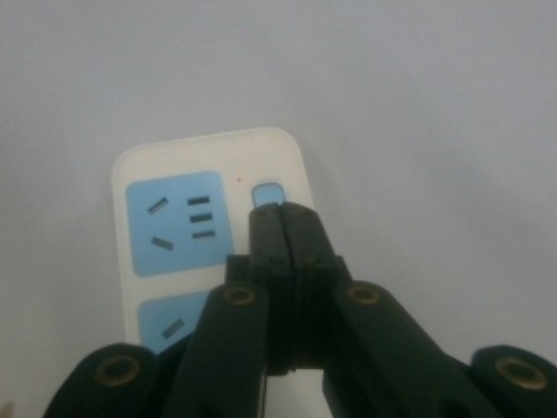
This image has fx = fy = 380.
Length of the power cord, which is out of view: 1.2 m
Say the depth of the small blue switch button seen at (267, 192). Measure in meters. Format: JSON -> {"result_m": 0.138}
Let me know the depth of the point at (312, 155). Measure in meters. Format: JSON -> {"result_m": 0.176}
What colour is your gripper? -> Your gripper is black, with brass-coloured rings at its joints.
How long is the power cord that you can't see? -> 1.2 m
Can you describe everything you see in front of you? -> A white power strip with light blue socket panels and a small blue switch lies on a plain, pale surface. The black gripper reaches in from the bottom, with its jaws closed together and covering part of the power strip.
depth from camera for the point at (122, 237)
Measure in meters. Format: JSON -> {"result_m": 0.126}
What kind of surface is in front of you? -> A plain, pale grey-white surface
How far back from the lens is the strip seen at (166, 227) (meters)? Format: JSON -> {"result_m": 0.129}
